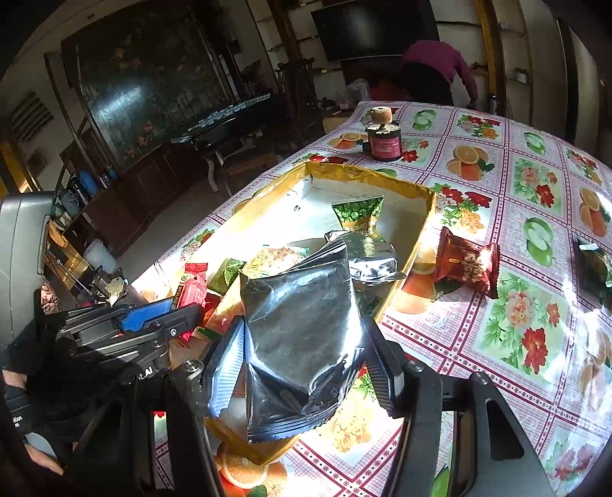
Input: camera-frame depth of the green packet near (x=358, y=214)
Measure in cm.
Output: 22.3 cm
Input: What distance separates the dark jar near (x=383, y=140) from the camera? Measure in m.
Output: 0.320 m
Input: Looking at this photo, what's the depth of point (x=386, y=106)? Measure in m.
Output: 0.460 m
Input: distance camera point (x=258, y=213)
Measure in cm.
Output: 27.8 cm
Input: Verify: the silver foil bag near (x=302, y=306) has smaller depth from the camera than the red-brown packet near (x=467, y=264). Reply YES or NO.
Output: YES
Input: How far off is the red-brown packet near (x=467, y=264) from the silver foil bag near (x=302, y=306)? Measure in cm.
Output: 14.5 cm
